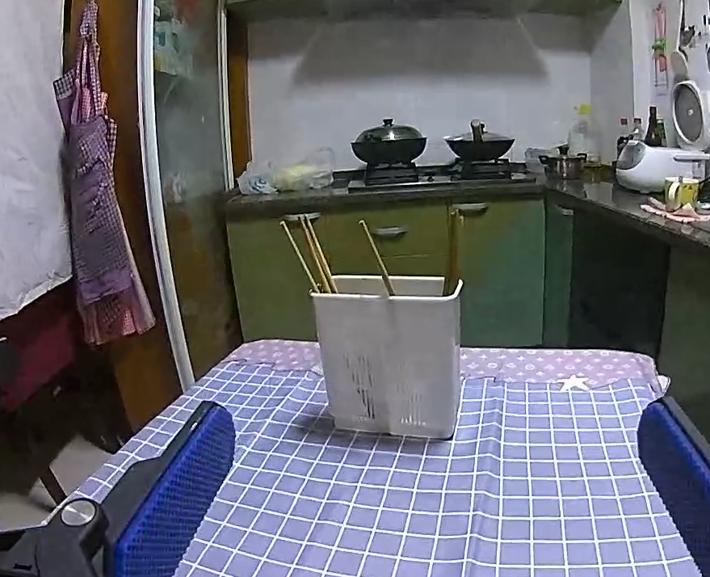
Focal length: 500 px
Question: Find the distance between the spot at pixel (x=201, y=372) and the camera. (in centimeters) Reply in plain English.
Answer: The distance between the lens and the spot at pixel (x=201, y=372) is 162.5 centimeters.

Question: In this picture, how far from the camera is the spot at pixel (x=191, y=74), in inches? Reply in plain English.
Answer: The depth of the spot at pixel (x=191, y=74) is 63.5 inches.

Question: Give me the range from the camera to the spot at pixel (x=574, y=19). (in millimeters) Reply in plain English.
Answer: The spot at pixel (x=574, y=19) lies at roughly 2095 millimeters from the camera.

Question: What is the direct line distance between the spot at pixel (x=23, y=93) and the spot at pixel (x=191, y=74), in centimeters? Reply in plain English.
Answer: The estimated distance from the spot at pixel (x=191, y=74) to the spot at pixel (x=23, y=93) is 68.6 centimeters.

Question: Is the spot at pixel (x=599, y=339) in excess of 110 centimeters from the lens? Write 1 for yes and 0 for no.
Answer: 1

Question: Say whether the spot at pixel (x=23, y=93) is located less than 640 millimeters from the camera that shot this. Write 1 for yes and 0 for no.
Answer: 0

